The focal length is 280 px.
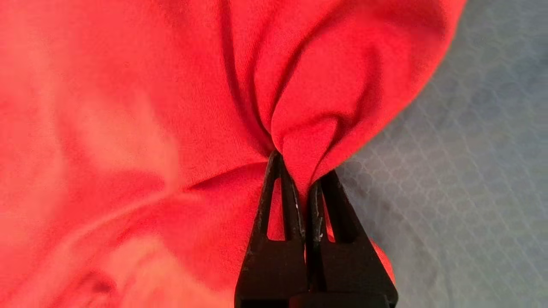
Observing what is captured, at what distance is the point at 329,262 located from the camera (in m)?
0.076

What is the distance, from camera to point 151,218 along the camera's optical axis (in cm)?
14.3

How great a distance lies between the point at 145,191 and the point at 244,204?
50 millimetres

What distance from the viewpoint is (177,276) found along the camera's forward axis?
149 mm

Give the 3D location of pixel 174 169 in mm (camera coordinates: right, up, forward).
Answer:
(-47, -7, 127)

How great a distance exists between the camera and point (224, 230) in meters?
0.133

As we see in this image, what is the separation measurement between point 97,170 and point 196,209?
0.051 meters

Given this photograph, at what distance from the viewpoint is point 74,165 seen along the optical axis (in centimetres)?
13.0

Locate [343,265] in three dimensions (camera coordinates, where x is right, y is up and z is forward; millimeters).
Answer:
(19, -30, 75)

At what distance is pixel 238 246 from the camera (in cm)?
13.2

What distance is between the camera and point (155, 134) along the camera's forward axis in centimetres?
12.4

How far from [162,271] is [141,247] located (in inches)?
0.70

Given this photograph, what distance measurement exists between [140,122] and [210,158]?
1.38 inches

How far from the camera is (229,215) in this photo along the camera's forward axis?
5.12 inches

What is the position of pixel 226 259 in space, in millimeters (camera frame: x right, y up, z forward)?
(-24, -52, 136)

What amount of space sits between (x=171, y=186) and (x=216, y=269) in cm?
4.8

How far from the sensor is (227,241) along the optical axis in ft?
0.438
